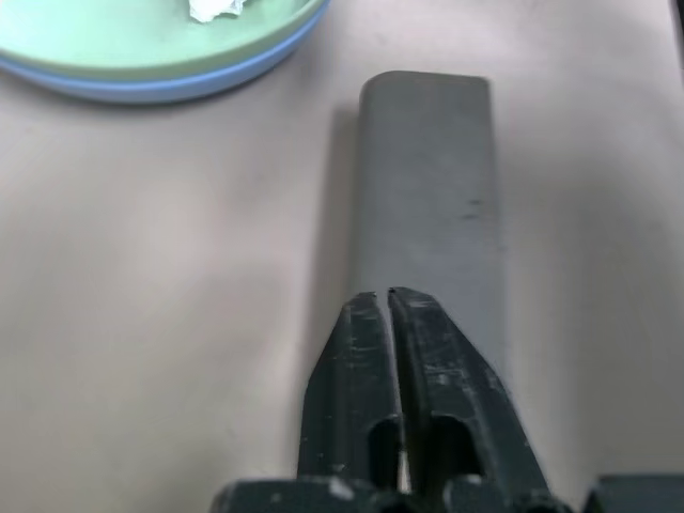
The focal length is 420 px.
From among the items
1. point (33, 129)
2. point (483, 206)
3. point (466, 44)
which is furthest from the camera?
point (466, 44)

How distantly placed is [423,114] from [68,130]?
0.466 ft

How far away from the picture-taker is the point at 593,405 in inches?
5.51

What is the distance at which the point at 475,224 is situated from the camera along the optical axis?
134 millimetres

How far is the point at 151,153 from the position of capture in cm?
17.0

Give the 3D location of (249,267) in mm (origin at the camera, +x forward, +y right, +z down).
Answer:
(157, -34, 3)

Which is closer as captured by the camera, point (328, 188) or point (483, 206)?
point (483, 206)

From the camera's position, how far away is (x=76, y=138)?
0.555 feet

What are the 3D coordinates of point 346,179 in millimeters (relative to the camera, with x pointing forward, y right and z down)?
(175, 2, -33)

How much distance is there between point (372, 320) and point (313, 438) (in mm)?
26

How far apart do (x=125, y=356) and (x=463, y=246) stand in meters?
0.116

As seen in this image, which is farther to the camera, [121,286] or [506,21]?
[506,21]

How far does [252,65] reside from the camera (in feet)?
0.549

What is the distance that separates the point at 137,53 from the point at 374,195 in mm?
128

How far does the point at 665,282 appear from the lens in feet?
0.534

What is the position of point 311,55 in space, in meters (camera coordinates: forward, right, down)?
(0.198, -0.015, -0.096)

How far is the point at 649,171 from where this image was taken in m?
0.185

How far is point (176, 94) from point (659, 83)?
22.6cm

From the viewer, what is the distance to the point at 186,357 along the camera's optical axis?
0.470 ft

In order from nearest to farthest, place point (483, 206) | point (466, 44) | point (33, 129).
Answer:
1. point (483, 206)
2. point (33, 129)
3. point (466, 44)

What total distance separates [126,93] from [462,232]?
13.2 cm

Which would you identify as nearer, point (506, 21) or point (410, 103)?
point (410, 103)

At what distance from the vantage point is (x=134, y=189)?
163mm
